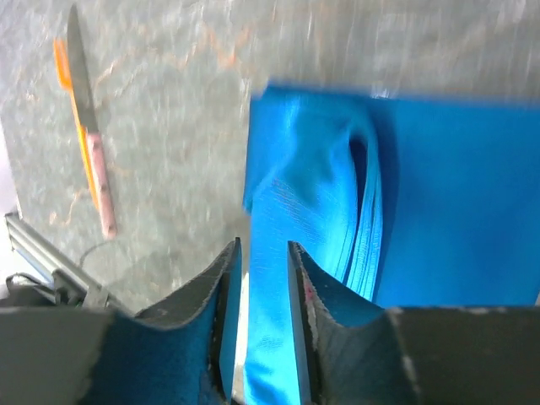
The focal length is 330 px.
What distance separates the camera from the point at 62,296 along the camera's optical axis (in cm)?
49.2

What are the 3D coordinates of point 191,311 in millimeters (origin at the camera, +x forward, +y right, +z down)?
(76, -18, 25)

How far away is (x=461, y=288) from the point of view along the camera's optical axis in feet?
0.544

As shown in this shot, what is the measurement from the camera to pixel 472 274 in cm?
16.2

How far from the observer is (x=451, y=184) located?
6.19 inches

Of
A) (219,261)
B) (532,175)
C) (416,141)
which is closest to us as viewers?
(219,261)

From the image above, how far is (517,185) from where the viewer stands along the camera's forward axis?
0.465 feet

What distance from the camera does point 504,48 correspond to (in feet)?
0.442

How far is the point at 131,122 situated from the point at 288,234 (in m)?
0.197

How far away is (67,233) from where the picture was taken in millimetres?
464

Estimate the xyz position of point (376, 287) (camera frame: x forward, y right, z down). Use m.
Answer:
(0.190, 0.063, 0.048)

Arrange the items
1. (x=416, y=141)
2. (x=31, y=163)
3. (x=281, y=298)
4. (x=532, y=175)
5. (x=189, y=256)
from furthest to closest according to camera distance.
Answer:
(x=31, y=163) → (x=189, y=256) → (x=281, y=298) → (x=416, y=141) → (x=532, y=175)

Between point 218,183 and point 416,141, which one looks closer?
point 416,141

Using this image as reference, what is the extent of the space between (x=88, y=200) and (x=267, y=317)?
0.941 feet

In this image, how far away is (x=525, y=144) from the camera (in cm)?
13.7

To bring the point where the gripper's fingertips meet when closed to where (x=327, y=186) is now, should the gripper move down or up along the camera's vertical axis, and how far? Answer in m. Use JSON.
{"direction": "up", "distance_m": 0.030}

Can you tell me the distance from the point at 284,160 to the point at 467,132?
8.9 cm

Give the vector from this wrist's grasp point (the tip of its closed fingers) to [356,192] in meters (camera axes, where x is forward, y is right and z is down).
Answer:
(0.024, 0.048, -0.026)

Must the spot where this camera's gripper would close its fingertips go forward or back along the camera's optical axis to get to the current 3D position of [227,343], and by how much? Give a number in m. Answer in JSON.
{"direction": "back", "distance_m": 0.038}

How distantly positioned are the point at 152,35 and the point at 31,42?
233mm

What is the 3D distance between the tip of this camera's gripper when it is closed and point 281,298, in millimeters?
85

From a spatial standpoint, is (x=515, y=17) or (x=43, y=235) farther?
(x=43, y=235)

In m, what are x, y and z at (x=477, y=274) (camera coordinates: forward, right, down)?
(0.160, 0.103, 0.035)

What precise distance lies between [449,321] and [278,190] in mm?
161

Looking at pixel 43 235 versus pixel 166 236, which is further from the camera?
pixel 43 235

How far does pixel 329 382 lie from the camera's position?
67 mm

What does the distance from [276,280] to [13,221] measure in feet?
2.036
